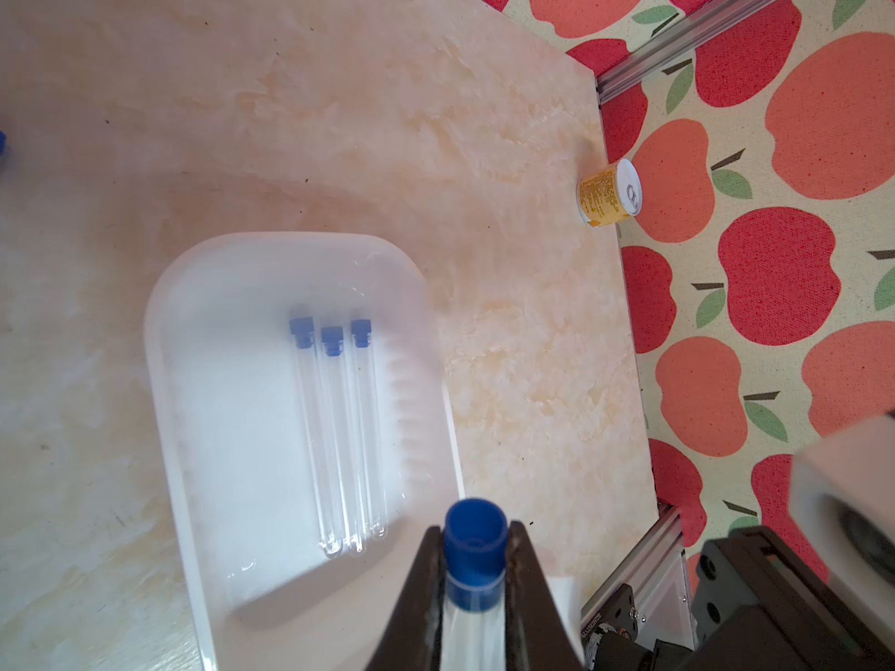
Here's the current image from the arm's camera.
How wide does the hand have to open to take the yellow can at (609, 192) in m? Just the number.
0.095
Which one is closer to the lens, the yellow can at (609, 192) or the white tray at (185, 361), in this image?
white tray
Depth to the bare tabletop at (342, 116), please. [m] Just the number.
0.316
